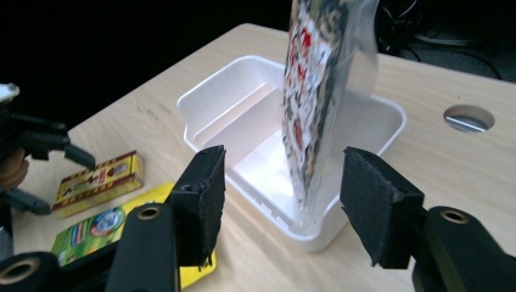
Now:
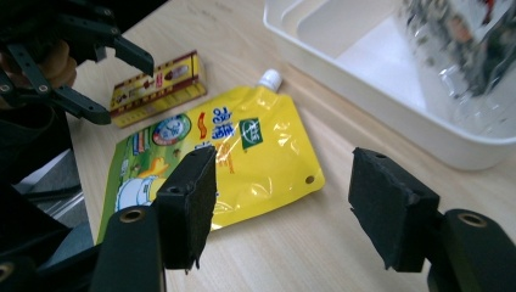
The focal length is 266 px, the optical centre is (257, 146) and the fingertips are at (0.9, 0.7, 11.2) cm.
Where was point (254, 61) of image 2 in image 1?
[183, 160]
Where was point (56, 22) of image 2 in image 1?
[18, 137]
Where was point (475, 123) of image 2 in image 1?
[306, 221]
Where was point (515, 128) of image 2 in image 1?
[318, 227]
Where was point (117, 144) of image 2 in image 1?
[58, 234]
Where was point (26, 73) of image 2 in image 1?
out of view
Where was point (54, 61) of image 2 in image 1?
[9, 164]
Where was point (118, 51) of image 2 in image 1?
[68, 153]
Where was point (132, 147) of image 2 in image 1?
[70, 238]
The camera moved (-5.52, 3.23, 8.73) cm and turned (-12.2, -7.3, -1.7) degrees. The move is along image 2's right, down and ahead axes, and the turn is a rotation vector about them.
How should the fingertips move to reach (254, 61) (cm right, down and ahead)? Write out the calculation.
In image 1: (183, 160)
Lens distortion: small
Corrected for the turn = (183, 160) rotated by (12.2, 7.3, 1.7) degrees = (218, 102)
Shift in y = 102 - 61 = 41 px
Pixels from centre = 102 - 146 = -44 px
Depth = (focal length * move down - pixels from centre * move ahead) / shift = (266 * 3.23 - (-44) * 8.73) / 41 = (859.18 - (-384.12)) / 41 = 1243.3 / 41 = 30.3 cm
Right of the camera = (x - centre x) * depth / focal length = (254 - 257) * 30.3 / 266 = -0.3 cm
Down from the camera = (y - centre y) * depth / focal length = (61 - 146) * 30.3 / 266 = -9.7 cm
Offset = (right, down, depth) - fingertips = (-0.3, -9.7, 30.3) - (0.9, 0.7, 11.2) = (-1.2, -10.4, 19.1) cm
Between the fingers? no
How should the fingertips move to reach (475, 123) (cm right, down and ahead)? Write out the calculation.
In image 1: (306, 221)
Lens distortion: small
Corrected for the turn = (306, 221) rotated by (12.2, 7.3, 1.7) degrees = (338, 166)
Shift in x = 338 - 475 = -137 px
Pixels from centre = 338 - 257 = 81 px
Depth = (focal length * move right - pixels from centre * move ahead) / shift = (266 * (-5.52) - 81 * 8.73) / (-137) = (-1468.32 - 707.13) / (-137) = -2175.45 / (-137) = 15.9 cm
Right of the camera ~ 13.2 cm
Down from the camera ~ -1.4 cm
Offset = (right, down, depth) - fingertips = (13.2, -1.4, 15.9) - (0.9, 0.7, 11.2) = (12.3, -2.1, 4.7) cm
Between the fingers? no
